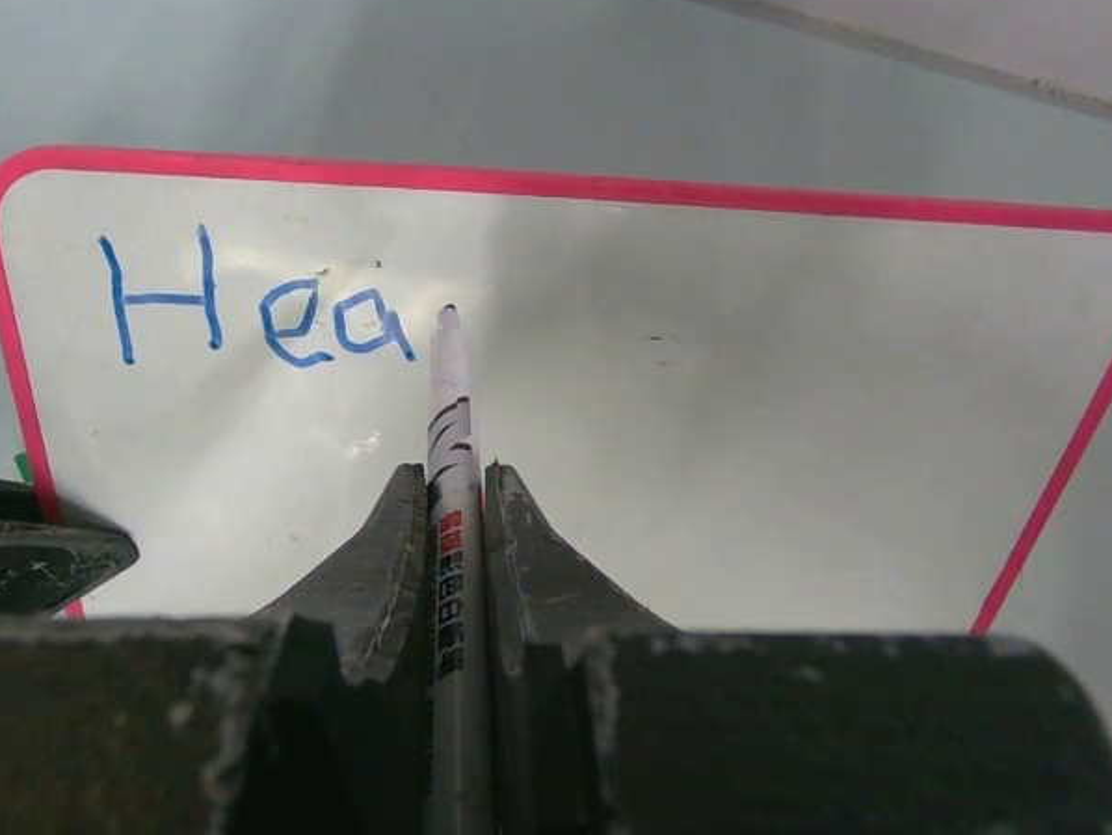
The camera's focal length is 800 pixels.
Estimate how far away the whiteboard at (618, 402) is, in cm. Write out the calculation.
True size ≈ 35.0 cm
Endpoints: (12, 378), (1098, 421)
Apparent size = √((1098 - 12)² + (421 - 378)²) = 1087 px
Distance from the camera = focal length × true size / apparent size = 800 × 35.0 / 1087 = 25.8 cm
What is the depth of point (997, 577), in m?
0.29
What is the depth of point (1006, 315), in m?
0.24
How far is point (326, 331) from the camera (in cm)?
24.2
